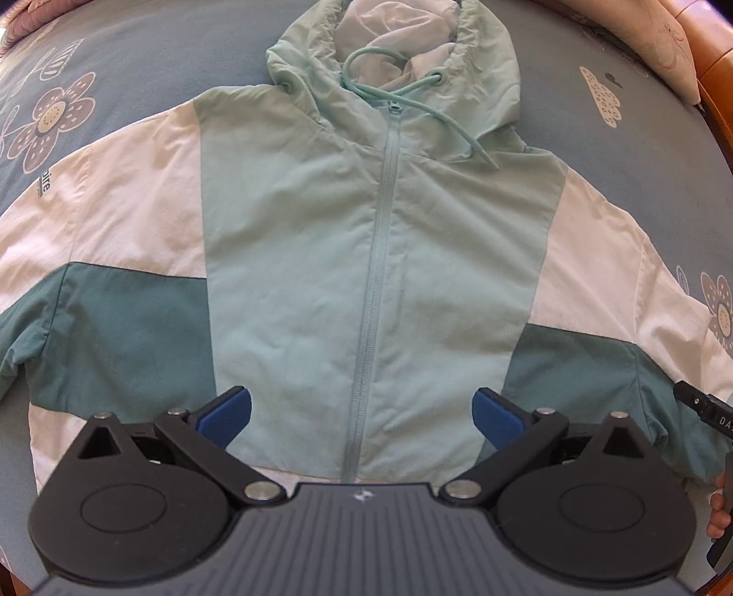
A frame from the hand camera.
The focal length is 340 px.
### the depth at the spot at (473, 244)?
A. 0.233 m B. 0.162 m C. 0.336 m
A

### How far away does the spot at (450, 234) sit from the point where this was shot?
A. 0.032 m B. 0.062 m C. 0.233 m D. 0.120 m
C

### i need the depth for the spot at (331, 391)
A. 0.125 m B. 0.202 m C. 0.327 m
B

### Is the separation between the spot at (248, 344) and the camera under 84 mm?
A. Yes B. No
B

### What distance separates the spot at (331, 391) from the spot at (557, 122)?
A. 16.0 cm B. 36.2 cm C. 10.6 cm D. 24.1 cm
B

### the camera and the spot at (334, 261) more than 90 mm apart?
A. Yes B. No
A

